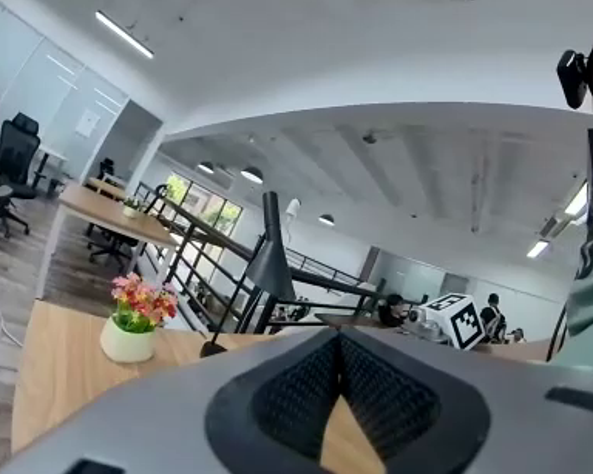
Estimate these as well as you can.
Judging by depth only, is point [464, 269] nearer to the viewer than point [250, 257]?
no

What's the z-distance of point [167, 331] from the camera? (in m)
0.70

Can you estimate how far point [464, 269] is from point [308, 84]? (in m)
5.75

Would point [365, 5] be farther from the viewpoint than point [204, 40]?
no

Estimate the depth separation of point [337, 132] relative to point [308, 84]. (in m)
2.41

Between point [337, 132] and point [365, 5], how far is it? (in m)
2.66

